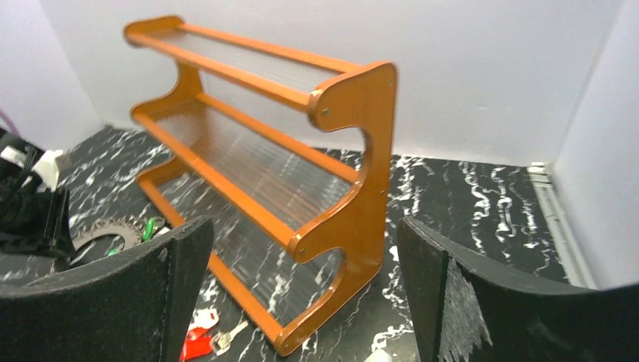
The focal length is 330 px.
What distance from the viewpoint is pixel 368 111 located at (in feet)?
0.993

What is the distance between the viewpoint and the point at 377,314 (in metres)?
0.432

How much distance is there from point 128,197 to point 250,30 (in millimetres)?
433

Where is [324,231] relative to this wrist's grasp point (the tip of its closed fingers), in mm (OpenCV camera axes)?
(12, 30, 184)

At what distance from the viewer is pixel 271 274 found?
0.494 metres

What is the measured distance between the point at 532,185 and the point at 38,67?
1153mm

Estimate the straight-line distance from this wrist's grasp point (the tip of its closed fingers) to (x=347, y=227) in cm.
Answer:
21.9

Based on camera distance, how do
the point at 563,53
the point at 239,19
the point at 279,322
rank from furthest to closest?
the point at 239,19 → the point at 563,53 → the point at 279,322

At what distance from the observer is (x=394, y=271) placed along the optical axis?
48.6 cm

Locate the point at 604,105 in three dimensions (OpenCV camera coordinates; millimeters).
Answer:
(456, -127, 517)

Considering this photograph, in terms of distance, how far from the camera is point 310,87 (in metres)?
0.305

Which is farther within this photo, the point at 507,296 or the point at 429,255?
the point at 429,255

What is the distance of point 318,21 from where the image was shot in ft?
2.112

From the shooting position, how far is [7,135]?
15.55 inches

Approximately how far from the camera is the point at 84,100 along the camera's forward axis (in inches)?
35.96

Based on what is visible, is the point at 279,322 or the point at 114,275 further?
the point at 279,322

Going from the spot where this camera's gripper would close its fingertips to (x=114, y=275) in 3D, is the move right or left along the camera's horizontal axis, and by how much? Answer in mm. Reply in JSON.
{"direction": "left", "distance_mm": 43}

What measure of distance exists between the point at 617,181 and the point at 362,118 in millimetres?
427

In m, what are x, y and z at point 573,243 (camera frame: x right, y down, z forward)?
(0.401, 0.093, 0.512)

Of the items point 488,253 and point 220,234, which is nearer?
point 488,253

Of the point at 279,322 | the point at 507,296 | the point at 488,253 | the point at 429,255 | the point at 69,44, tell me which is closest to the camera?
the point at 507,296

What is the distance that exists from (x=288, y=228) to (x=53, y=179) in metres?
0.391

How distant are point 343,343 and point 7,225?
1.516 feet

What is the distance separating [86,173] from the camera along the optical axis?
0.753 metres

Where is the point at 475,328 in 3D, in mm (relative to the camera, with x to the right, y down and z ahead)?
(36, 34, 75)

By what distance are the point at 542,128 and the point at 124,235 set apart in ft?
2.690

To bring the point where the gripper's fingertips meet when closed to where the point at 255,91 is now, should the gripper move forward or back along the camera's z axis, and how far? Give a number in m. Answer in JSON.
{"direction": "forward", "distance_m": 0.162}
